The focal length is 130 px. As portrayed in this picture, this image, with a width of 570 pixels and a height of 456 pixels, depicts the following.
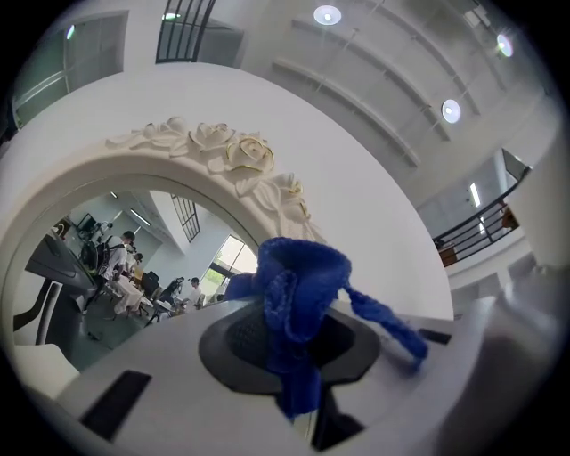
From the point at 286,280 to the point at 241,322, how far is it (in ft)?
0.126

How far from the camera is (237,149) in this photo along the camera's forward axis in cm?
11.6

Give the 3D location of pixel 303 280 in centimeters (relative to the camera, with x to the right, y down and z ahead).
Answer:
(1.3, 3.6, 8.5)

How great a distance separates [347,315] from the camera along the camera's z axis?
0.066m

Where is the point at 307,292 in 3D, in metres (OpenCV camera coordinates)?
(0.015, 0.041, 0.080)

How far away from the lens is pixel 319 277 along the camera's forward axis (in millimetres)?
83

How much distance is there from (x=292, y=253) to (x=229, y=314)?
5.5 cm

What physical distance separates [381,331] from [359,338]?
0.013m

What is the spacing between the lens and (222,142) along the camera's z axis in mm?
112

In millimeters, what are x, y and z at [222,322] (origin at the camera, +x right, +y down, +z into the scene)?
(-34, 52, 61)

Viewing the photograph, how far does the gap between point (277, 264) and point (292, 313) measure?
34 millimetres

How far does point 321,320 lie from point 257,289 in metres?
0.049

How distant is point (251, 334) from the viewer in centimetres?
7.0

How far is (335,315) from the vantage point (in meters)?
0.068

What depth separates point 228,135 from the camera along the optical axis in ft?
0.375

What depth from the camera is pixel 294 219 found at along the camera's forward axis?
4.54 inches

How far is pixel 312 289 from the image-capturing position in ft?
0.261

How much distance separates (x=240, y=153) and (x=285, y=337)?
0.153m
